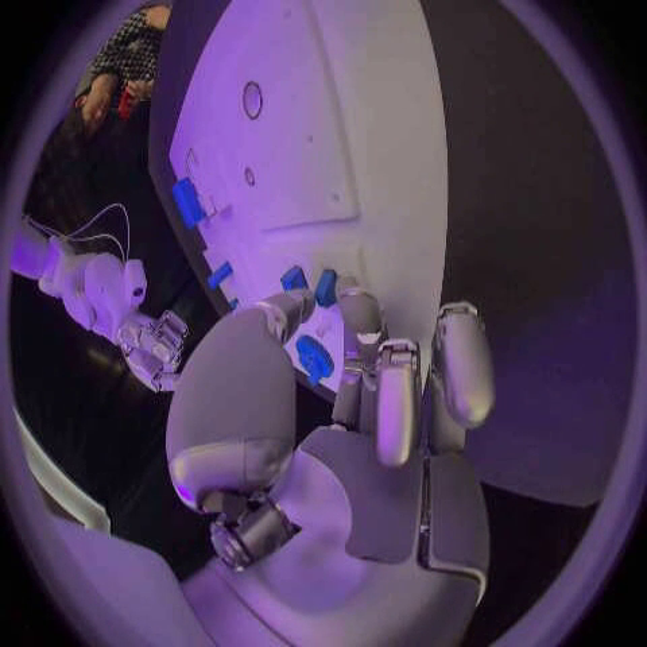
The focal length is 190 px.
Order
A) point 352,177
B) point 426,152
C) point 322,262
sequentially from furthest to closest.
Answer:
point 322,262
point 352,177
point 426,152

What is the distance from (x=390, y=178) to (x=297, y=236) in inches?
3.33

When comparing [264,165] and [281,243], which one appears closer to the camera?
[264,165]

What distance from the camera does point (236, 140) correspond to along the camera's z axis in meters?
0.12

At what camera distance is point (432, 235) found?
85 mm

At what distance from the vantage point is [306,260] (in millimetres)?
150

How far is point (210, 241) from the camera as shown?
11.05 inches

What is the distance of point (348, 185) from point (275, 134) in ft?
0.20

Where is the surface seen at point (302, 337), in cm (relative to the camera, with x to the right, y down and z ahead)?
(-3.1, 1.4, 24.1)

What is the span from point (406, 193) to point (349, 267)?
2.22 inches

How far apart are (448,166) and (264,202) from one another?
0.445ft

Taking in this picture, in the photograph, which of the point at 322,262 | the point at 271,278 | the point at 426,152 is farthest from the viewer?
the point at 271,278

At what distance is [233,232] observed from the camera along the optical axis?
209mm

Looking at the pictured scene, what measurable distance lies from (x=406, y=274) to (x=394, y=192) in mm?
42

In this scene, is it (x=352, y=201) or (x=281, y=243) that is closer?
(x=352, y=201)

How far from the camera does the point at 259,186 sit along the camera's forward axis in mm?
131

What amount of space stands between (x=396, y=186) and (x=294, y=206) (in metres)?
0.07

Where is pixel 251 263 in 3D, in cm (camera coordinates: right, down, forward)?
(-9.7, -6.3, 22.1)

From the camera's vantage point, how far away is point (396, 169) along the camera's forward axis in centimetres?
7.7

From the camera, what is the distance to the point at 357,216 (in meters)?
0.10

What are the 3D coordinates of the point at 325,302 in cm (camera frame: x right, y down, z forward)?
(0.0, -1.3, 13.2)

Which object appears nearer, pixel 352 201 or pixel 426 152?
pixel 426 152

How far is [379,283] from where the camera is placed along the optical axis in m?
0.12
